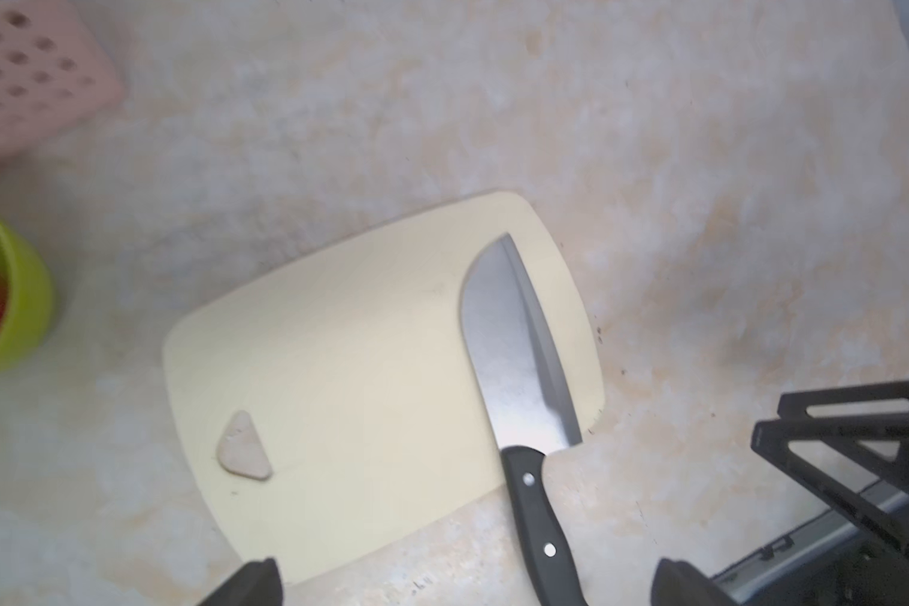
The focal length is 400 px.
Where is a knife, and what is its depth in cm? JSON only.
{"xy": [510, 344], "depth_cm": 29.4}
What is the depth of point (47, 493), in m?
0.248
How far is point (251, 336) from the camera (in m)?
0.269
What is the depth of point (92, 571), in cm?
25.1
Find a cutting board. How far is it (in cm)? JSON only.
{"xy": [330, 349], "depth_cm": 27.7}
